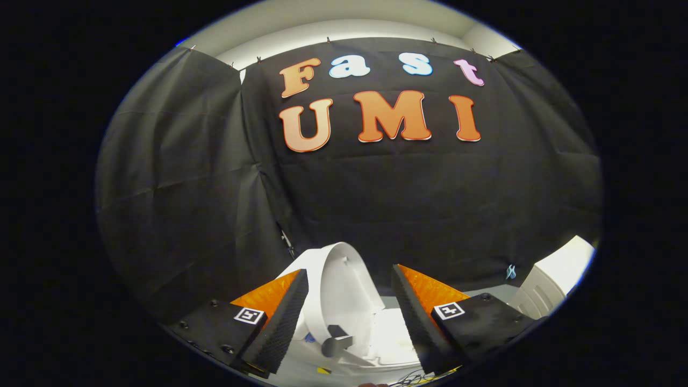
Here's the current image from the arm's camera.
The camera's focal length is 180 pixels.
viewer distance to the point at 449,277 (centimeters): 98.5
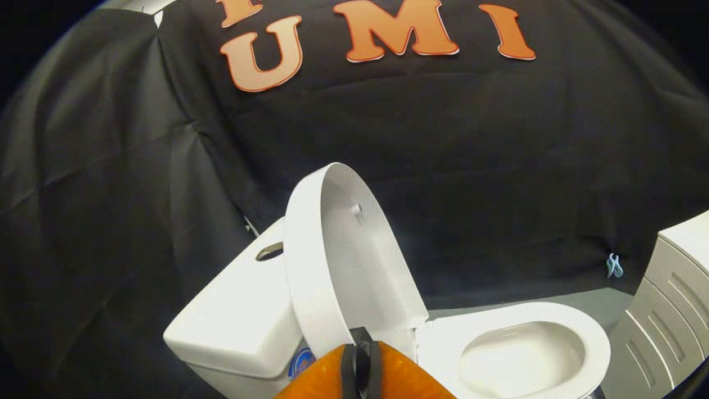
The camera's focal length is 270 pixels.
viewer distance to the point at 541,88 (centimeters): 74.2
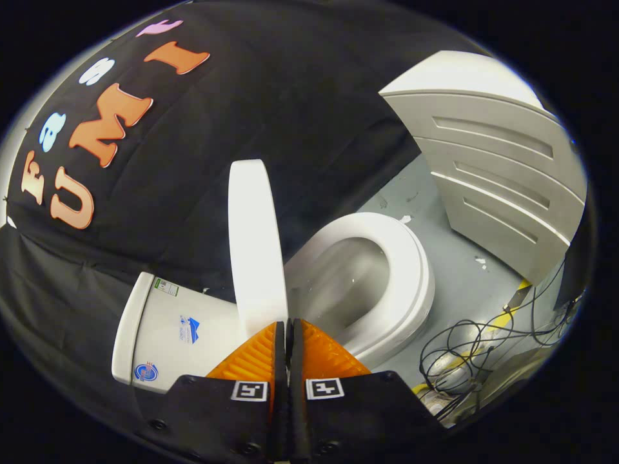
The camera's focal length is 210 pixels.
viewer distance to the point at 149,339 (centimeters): 27.9
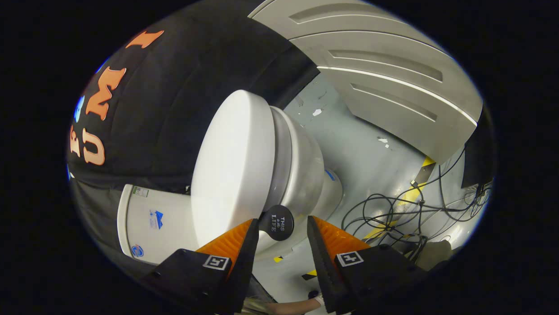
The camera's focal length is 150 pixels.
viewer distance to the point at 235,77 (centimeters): 73.2
